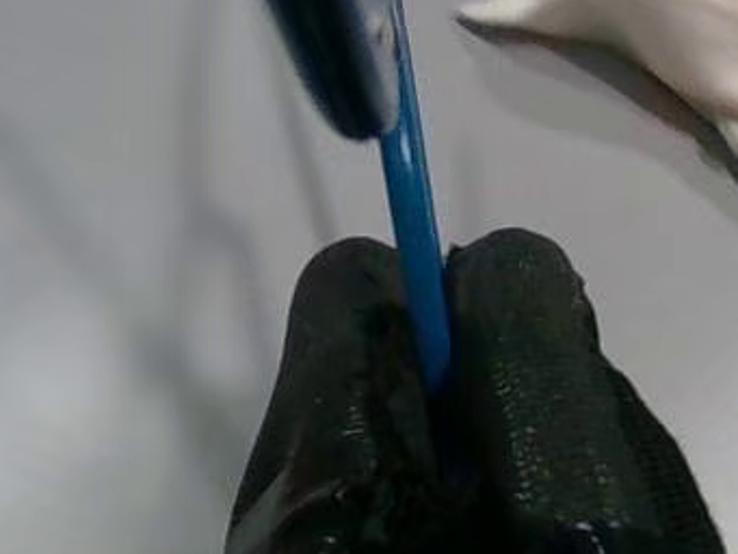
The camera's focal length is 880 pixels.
Camera-to-point (394, 312) range?
(A) 8 cm (B) 18 cm (C) 12 cm
Answer: A
If I'm looking through this camera, how far away is point (115, 496)?
(A) 14 cm (B) 8 cm
Answer: A
What depth would a depth sensor at the camera report for point (208, 163)?
(A) 20 cm (B) 31 cm (C) 13 cm (D) 49 cm
Answer: A
depth of point (488, 208)
(A) 21 cm (B) 43 cm
Answer: A
